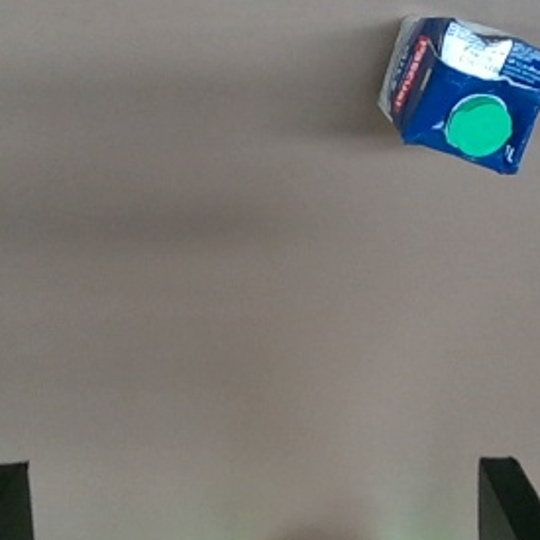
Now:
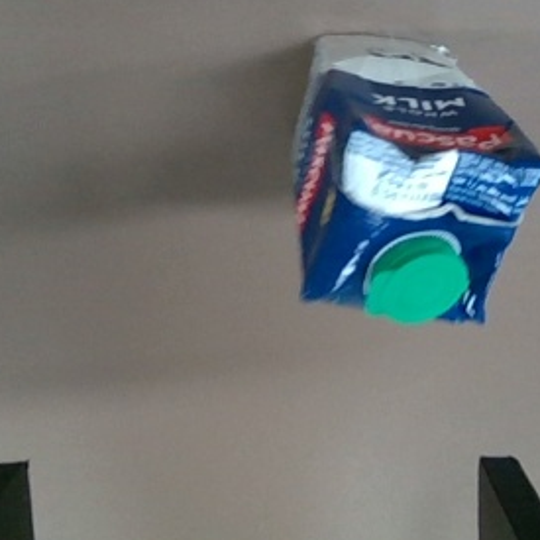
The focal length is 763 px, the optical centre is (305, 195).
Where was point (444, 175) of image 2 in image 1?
[503, 55]
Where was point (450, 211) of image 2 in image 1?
[504, 79]
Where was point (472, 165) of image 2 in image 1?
[520, 51]
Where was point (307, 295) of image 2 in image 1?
[404, 139]
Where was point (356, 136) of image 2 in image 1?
[451, 26]
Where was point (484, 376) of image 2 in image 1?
[501, 305]
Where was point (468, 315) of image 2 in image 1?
[508, 163]
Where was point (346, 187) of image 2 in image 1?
[443, 57]
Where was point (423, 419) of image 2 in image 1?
[449, 338]
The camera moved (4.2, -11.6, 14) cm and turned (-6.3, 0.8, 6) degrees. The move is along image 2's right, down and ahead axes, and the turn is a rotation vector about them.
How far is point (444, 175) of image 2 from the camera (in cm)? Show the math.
In image 1: (503, 55)
Lens distortion: small
Without the rotation = (503, 55) rotated by (6.3, -0.8, -6) degrees = (477, -53)
Disparity in y = -53 - 175 = -228 px
Pixels from centre = -53 - 195 = -248 px
Depth = (focal length · move down - pixels from centre · move ahead) / disparity = (763 · (-11.6) - (-248) · 14) / (-228) = (-8850.8 - (-3472)) / (-228) = -5378.8 / (-228) = 23.6 cm
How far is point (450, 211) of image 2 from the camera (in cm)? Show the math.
In image 1: (504, 79)
Lens distortion: small
Without the rotation = (504, 79) rotated by (6.3, -0.8, -6) degrees = (480, -28)
Disparity in y = -28 - 211 = -239 px
Pixels from centre = -28 - 195 = -223 px
Depth = (focal length · move down - pixels from centre · move ahead) / disparity = (763 · (-11.6) - (-223) · 14) / (-239) = (-8850.8 - (-3122)) / (-239) = -5728.8 / (-239) = 24.0 cm
